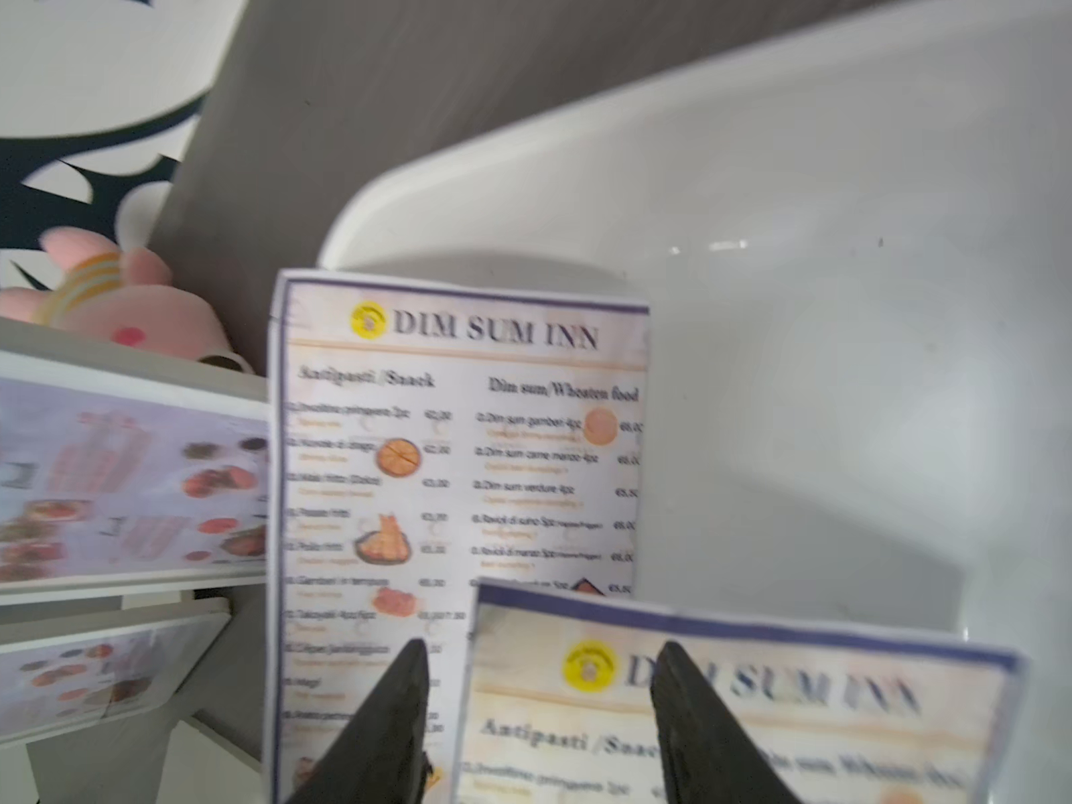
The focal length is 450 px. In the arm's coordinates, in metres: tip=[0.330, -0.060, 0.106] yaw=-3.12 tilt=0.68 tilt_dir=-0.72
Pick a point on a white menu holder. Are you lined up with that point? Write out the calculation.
White menu holder: pixel (104, 445)
Going straight down, the gripper lands at: (681, 539)
Error right in the picture ~ -0.170 m
Error up in the picture ~ 0.035 m
Picture right, in the arm's axes = (cos(yaw), sin(yaw)) = (cos(-3.12), sin(-3.12)) = (-1.000, -0.022)
Picture up, in the arm's axes = (-sin(yaw), cos(yaw)) = (0.022, -1.000)
Move = error right * picture right + error up * picture up = -0.170 * (-1.000, -0.022) + 0.035 * (0.022, -1.000) = (0.171, -0.031) m
Goal = tip + move = (0.330, -0.060) + (0.171, -0.031) = (0.501, -0.091) m
Length of the move = sqrt(0.171**2 + (-0.031)**2) = 0.174 m
Lined up (within 0.02 m)? 0.174 >= 0.02, so no
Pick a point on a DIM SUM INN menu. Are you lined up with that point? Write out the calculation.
DIM SUM INN menu: pixel (457, 425)
Going straight down, the gripper lands at: (681, 539)
Error right in the picture ~ -0.072 m
Error up in the picture ~ 0.041 m
Picture right, in the arm's axes = (cos(yaw), sin(yaw)) = (cos(-3.12), sin(-3.12)) = (-1.000, -0.022)
Picture up, in the arm's axes = (-sin(yaw), cos(yaw)) = (0.022, -1.000)
Move = error right * picture right + error up * picture up = -0.072 * (-1.000, -0.022) + 0.041 * (0.022, -1.000) = (0.073, -0.039) m
Goal = tip + move = (0.330, -0.060) + (0.073, -0.039) = (0.403, -0.099) m
Length of the move = sqrt(0.073**2 + (-0.039)**2) = 0.083 m
Lined up (within 0.02 m)? 0.083 >= 0.02, so no
